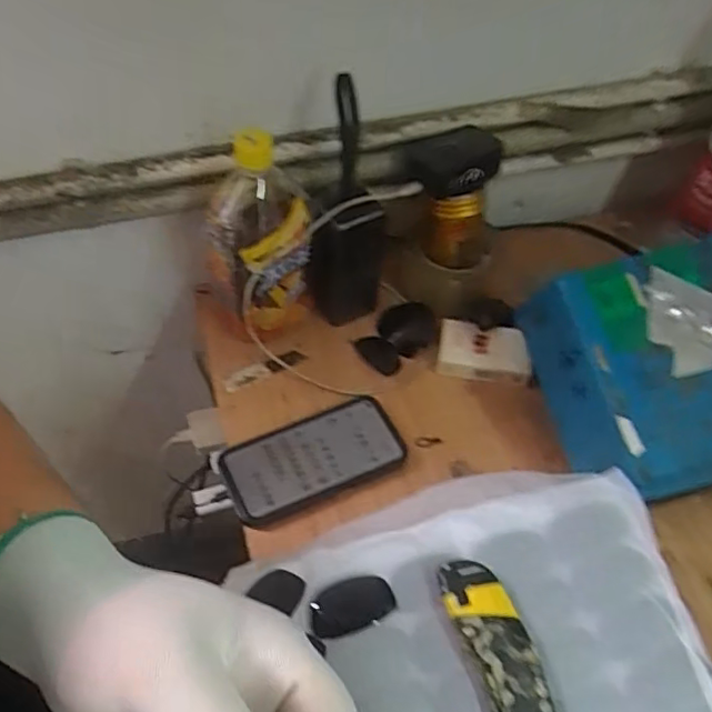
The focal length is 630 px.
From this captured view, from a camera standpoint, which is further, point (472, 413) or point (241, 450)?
point (472, 413)

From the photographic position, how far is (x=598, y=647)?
38.0 centimetres

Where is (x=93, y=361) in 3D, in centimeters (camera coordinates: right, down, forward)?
(-32.5, 1.1, 76.0)

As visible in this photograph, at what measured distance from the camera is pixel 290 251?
0.587 metres

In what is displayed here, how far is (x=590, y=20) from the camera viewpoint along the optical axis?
69.7 cm

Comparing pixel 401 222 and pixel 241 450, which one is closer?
pixel 241 450

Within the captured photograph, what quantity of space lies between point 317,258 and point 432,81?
28.0cm

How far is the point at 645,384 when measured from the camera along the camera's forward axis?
51.5cm

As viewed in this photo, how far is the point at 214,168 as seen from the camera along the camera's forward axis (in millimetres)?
598

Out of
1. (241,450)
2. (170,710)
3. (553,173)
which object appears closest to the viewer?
(170,710)

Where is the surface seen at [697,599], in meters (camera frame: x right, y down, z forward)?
(0.280, 0.205, 0.518)

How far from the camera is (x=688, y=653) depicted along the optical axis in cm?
37.2

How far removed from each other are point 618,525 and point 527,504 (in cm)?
6.0

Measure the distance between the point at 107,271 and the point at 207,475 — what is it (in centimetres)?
23.1

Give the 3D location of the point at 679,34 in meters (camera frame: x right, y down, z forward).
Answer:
(0.324, -0.316, 0.737)

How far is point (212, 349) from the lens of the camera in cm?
79.2

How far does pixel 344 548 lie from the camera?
0.412 m

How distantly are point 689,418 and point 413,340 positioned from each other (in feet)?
0.902

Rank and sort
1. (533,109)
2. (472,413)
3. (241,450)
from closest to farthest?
(241,450) < (472,413) < (533,109)

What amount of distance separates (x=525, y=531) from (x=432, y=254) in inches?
12.95

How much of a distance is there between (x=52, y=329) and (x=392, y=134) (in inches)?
16.23

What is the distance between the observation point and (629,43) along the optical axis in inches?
29.15

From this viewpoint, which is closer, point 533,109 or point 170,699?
point 170,699
